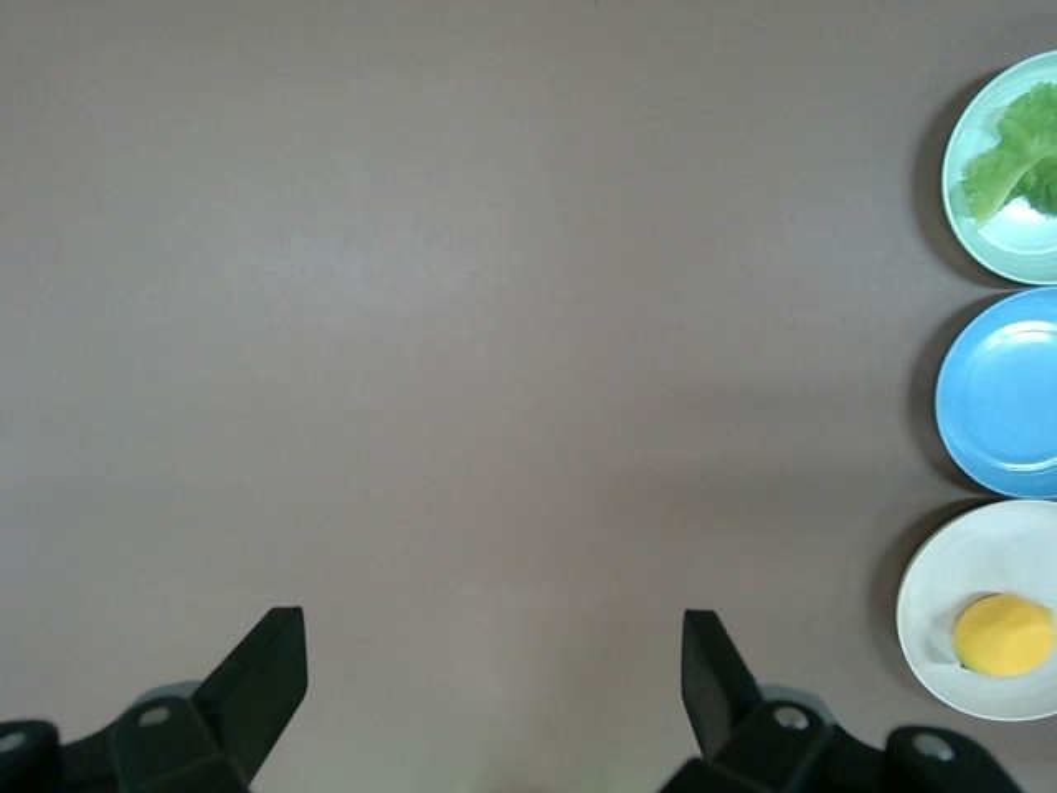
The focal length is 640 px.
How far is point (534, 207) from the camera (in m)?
0.610
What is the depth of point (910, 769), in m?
0.091
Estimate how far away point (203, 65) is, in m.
0.608
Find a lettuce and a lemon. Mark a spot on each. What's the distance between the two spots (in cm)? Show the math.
Lettuce: pixel (1018, 159), depth ≈ 56.5 cm
Lemon: pixel (1003, 633), depth ≈ 59.8 cm
Gap in the image plane ≈ 43.4 cm
Depth gap = 59.8 - 56.5 = 3.3 cm
Distance = √(gap in the image plane² + depth gap²) = √(43.4² + 3.3²) = 43.5 cm
